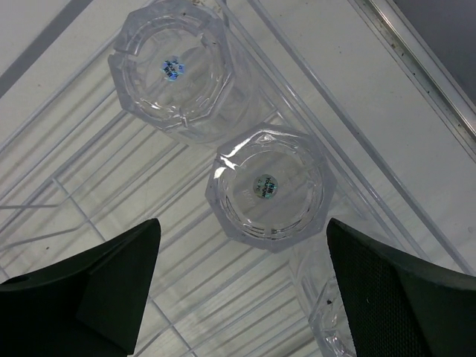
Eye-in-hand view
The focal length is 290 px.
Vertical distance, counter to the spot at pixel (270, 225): 109 mm
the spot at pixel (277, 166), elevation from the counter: 108 mm
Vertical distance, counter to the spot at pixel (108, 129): 0 mm
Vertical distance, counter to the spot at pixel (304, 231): 110 mm
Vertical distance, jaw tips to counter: 113 mm
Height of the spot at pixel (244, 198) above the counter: 108 mm
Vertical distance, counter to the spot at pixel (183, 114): 108 mm
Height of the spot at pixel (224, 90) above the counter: 107 mm
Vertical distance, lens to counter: 258 mm
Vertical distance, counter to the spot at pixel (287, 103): 0 mm
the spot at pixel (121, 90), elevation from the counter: 112 mm
